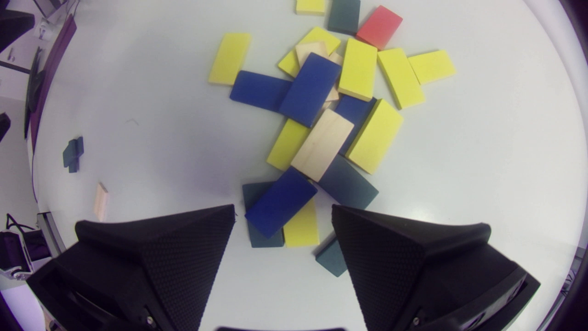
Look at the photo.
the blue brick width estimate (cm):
2
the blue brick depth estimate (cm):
12
